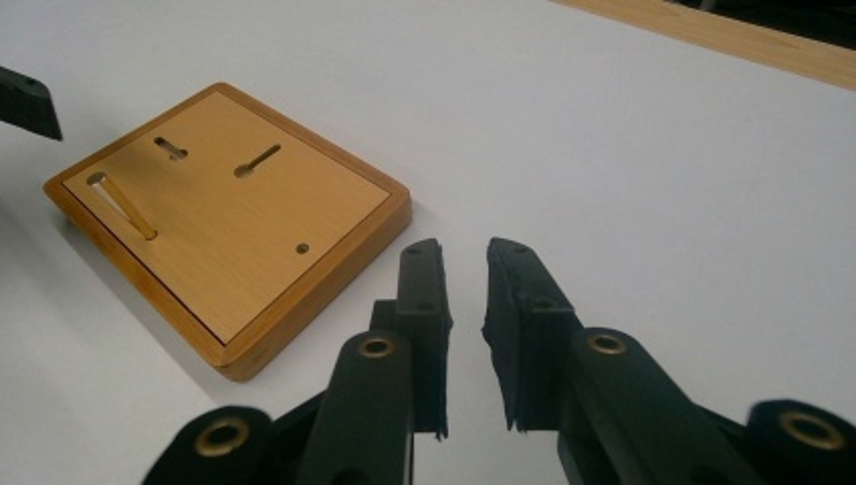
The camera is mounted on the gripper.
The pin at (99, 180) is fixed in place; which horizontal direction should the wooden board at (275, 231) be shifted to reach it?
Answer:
Left.
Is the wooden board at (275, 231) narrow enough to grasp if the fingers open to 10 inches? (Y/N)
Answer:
Y.
